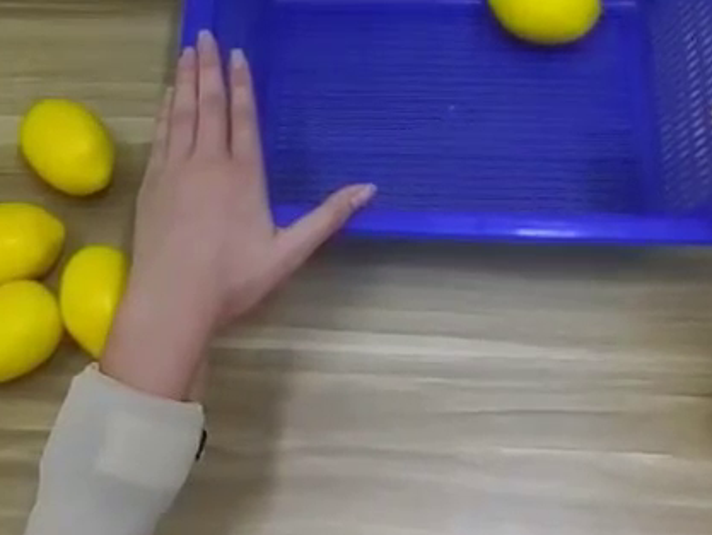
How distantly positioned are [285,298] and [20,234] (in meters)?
0.179

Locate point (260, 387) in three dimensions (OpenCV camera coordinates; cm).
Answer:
(-6.3, 7.7, 57.2)

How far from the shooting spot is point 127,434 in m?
0.415

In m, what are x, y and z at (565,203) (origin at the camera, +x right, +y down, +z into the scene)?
(0.139, -0.043, 0.615)

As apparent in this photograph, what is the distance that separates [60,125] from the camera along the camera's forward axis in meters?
0.589

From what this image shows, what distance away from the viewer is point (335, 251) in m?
0.598

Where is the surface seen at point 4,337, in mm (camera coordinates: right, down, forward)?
(-219, 43, 537)

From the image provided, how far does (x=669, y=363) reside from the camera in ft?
1.929

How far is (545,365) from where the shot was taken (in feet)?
1.917

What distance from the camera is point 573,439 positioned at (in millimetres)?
569

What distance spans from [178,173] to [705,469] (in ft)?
1.199

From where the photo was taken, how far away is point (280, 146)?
2.072 ft

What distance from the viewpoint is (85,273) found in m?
0.556

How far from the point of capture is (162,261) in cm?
45.1
